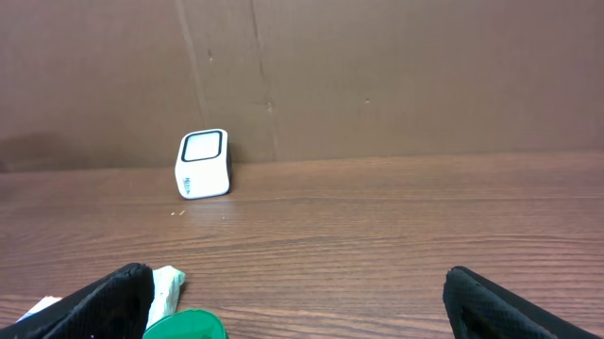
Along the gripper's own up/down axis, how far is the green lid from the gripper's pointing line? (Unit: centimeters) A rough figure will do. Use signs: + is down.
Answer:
11
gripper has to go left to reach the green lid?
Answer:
yep
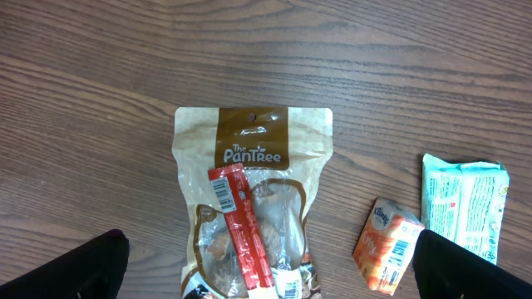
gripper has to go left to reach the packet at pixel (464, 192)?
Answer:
nope
